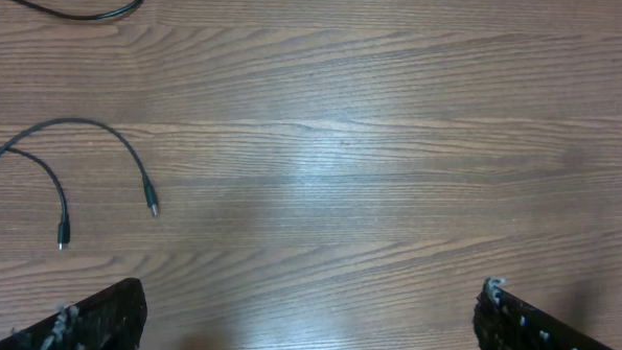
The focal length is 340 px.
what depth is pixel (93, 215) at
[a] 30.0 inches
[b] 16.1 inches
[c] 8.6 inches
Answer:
b
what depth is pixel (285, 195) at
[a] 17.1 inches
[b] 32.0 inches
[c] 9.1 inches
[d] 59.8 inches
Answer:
a
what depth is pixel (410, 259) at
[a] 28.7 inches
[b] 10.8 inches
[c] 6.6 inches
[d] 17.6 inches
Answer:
d
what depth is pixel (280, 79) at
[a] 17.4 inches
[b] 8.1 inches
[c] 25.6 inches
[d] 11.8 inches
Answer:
a
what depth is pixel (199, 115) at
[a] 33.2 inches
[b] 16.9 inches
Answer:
b
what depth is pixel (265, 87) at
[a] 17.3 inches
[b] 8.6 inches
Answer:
a
